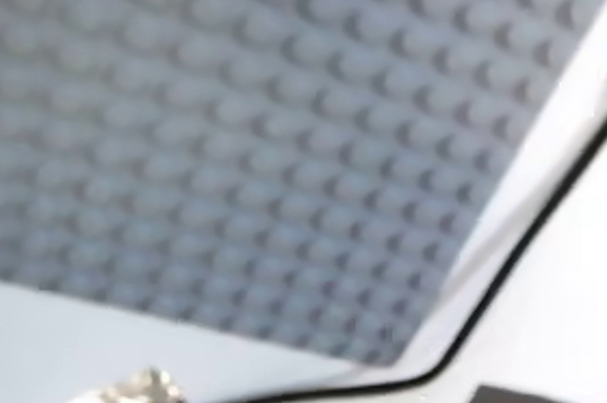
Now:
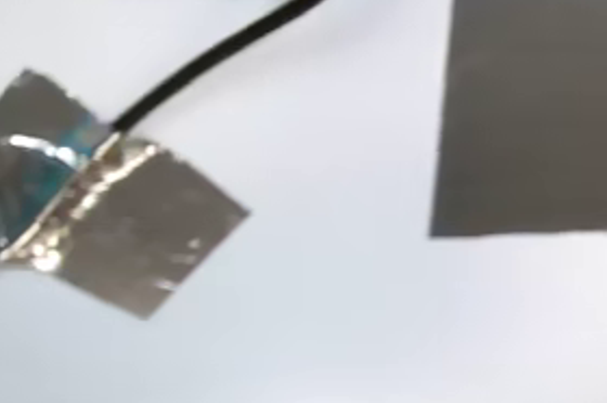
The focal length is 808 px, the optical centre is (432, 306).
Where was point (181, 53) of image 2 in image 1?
[269, 382]
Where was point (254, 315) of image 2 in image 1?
out of view
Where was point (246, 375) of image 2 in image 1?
out of view
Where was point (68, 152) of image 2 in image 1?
out of view
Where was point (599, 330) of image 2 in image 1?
out of view
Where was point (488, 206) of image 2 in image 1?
out of view
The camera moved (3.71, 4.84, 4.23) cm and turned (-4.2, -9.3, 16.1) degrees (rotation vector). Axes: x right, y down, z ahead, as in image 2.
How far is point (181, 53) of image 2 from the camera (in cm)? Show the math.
Same point in image 1: (269, 382)
Lens distortion: small
With the camera's turn undone = (269, 382) rotated by (4.2, 9.3, -16.1) degrees = (420, 346)
Disparity in y = 346 − 53 = 293 px
Pixels from centre = 346 − 306 = 40 px
Depth = (focal length × move down − pixels from centre × move ahead) ÷ disparity = (808 × 4.84 − 40 × 4.23) ÷ 293 = (3910.72 − 169.2) ÷ 293 = 3741.52 ÷ 293 = 12.8 cm
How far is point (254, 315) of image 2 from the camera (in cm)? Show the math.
Same point in image 1: out of view, so can't triangulate
Depth ≈ 16.6 cm
